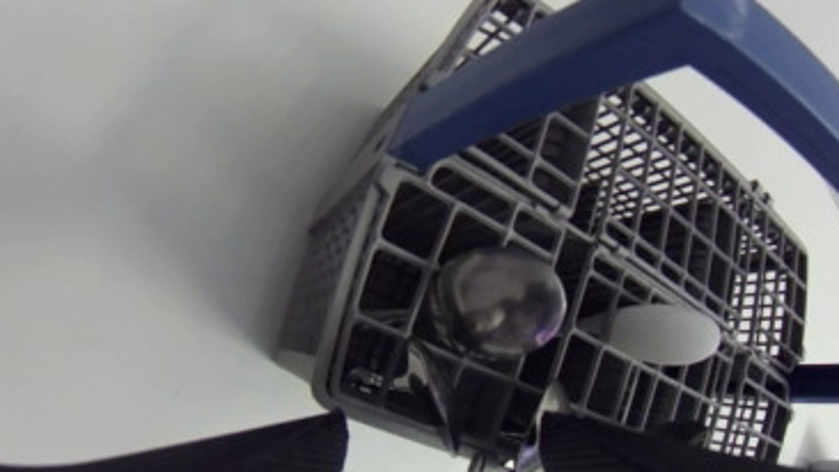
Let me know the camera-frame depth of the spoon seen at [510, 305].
~4.8 in.

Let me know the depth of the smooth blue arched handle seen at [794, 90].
~2.4 in.

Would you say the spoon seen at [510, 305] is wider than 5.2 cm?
No.

